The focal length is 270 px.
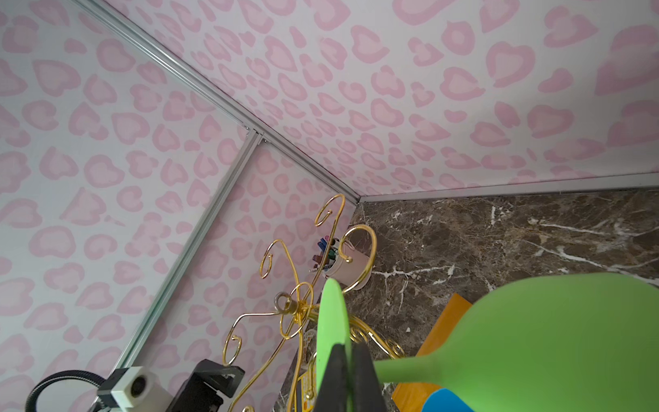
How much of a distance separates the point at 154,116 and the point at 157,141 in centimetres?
5.9

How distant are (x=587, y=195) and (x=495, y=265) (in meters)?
0.170

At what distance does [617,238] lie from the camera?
345mm

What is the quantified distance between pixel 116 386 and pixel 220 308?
0.466m

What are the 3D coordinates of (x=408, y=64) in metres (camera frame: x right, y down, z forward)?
(0.124, -0.205, 0.411)

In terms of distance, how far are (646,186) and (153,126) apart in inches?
38.06

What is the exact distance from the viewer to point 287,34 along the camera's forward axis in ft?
1.584

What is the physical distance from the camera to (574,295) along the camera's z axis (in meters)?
0.120

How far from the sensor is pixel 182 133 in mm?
740

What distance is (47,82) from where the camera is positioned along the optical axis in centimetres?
62.0

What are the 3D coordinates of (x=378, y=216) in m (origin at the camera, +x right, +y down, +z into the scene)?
(0.149, 0.028, 0.802)

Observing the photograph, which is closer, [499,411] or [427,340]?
[499,411]

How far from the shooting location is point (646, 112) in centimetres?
30.2

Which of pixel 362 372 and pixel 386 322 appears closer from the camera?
pixel 362 372

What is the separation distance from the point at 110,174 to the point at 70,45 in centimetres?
26.9

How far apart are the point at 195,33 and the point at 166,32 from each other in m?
0.096

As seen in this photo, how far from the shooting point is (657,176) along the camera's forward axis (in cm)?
34.5

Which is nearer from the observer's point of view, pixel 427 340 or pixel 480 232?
pixel 427 340

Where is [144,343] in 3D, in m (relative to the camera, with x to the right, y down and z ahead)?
(-0.443, 0.309, 0.685)

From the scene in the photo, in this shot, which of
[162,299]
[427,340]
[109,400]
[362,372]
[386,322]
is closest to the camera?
[362,372]

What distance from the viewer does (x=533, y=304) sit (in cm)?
12.1

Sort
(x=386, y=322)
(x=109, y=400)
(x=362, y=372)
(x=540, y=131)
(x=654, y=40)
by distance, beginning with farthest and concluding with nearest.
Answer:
(x=386, y=322), (x=540, y=131), (x=109, y=400), (x=654, y=40), (x=362, y=372)

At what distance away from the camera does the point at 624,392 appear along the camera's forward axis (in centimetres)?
9.8
